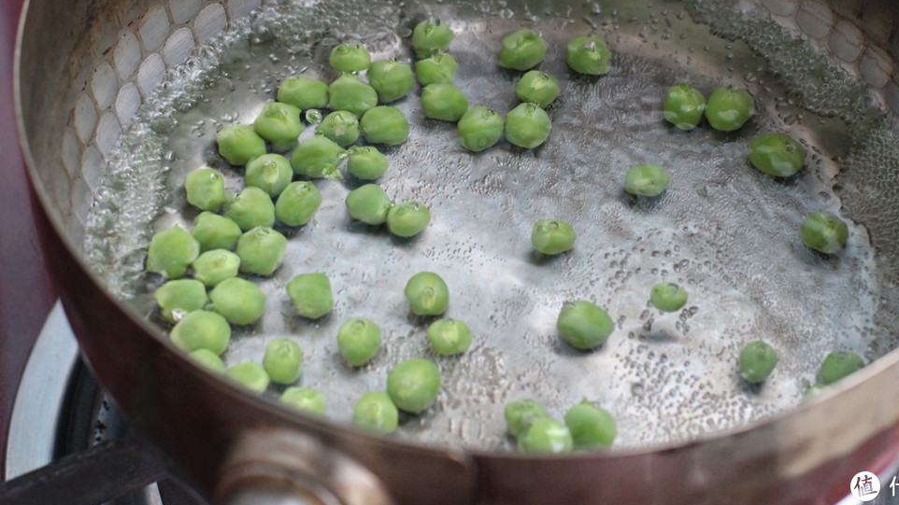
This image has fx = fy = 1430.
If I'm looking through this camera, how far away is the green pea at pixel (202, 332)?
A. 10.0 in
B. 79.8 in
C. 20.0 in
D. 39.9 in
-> A
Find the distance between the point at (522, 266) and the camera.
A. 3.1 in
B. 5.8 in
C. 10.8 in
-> C
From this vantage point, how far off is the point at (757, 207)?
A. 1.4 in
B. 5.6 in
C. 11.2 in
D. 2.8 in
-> C
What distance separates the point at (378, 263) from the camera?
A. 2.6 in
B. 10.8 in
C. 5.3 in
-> B
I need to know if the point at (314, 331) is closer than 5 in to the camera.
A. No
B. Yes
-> A
